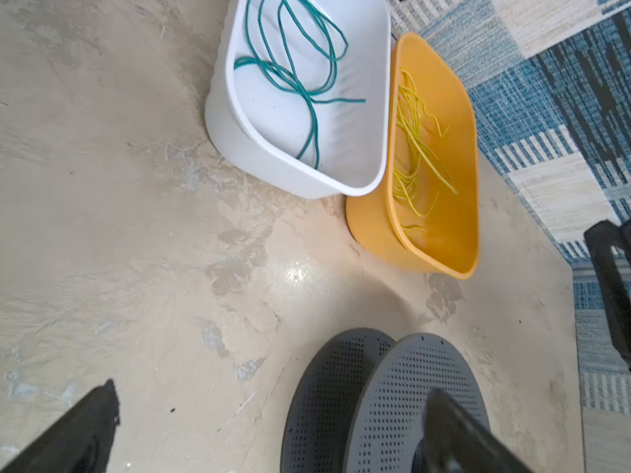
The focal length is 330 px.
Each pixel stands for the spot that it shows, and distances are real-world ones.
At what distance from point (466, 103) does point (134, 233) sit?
427 millimetres

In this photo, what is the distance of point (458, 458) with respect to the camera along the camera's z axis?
8.6 cm

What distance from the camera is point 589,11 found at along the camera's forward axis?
0.464m

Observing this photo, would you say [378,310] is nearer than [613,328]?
No

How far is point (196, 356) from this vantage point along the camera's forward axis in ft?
0.758

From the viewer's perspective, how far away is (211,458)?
22.9 centimetres

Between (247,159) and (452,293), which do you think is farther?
(452,293)

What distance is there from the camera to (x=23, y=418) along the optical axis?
162mm

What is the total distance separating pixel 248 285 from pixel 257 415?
3.64 inches

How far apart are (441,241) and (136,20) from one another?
38.0 centimetres

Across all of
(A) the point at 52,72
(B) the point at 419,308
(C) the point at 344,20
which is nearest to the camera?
(A) the point at 52,72

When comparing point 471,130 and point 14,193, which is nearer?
point 14,193

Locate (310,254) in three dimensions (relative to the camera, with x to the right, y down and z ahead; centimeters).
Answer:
(-0.8, 1.5, 31.7)

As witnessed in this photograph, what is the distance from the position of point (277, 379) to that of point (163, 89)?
0.232 m

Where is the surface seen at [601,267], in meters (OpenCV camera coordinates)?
(0.183, 0.018, 0.247)

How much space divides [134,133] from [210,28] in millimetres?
121

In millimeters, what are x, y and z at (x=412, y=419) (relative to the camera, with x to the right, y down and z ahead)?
(71, 130, 274)

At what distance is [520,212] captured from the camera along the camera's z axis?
2.308ft

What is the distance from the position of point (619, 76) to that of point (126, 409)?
704mm

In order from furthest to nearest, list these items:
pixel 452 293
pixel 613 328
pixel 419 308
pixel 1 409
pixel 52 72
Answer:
pixel 452 293
pixel 419 308
pixel 613 328
pixel 52 72
pixel 1 409

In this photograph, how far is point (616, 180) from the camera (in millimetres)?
675

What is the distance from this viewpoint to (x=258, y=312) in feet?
0.885

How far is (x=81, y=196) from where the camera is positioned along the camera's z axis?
0.193 metres
